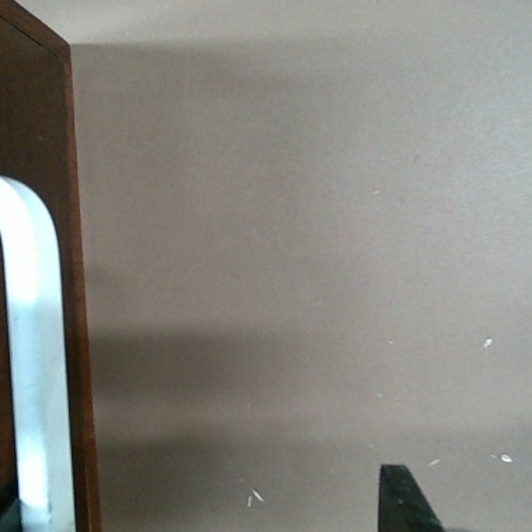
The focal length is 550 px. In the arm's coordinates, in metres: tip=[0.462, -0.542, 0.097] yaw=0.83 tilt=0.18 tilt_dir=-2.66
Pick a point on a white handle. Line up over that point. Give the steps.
White handle: pixel (21, 218)
Going straight down, the gripper lands at: (269, 407)
Gap right in the picture: about -0.032 m
Gap up in the picture: about 0.079 m
Picture right, in the arm's axes = (cos(yaw), sin(yaw)) = (cos(0.83), sin(0.83)) = (0.675, 0.738)
Picture up, in the arm's axes = (-sin(yaw), cos(yaw)) = (-0.738, 0.675)
Move = gap right * picture right + gap up * picture up = -0.032 * (0.675, 0.738) + 0.079 * (-0.738, 0.675) = (-0.080, 0.030) m
Goal = tip + move = (0.462, -0.542) + (-0.080, 0.030) = (0.382, -0.512) m
Distance to move = sqrt((-0.080)^2 + 0.030^2) = 0.085 m
Lined up to begin with (within 0.02 m)? 0.085 >= 0.02, so no
